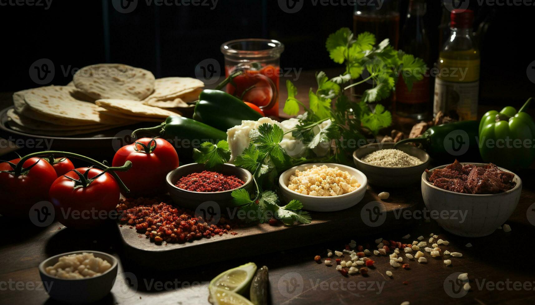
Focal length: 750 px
Input: How far do you reckon the bowl of red spice located at (206, 184) is from the cilantro sprig located at (339, 102)? Tell me briefly.
Output: It comes to 23.3 cm.
Input: Is the white ceramic bowl located at (469, 208) more than 6 cm wide, edge to edge? Write 1 for yes and 0 for no.
Output: 1
Input: Before I do anything, I need to know how wide the glass bottle with yellow label located at (458, 70) is. Tell me briefly.
Output: 5.8 cm, roughly.
Input: Between the two, the bowl of red spice located at (206, 184) and the dark green jalapeño pepper located at (184, 133), which is the larger? Tell me briefly.
Output: Looks like the dark green jalapeño pepper.
Input: I'm about to grab the cilantro sprig located at (339, 102). How wide is it? Tell me briefly.
Output: 14.3 cm wide.
Input: how long is the tortilla located at (59, 132)
Tell me briefly.
Output: I make the tortilla located at (59, 132) about 16.5 cm.
Input: How long is the glass bottle with yellow label located at (458, 70) please? Tell me briefly.
Output: Looks like 15.8 cm.
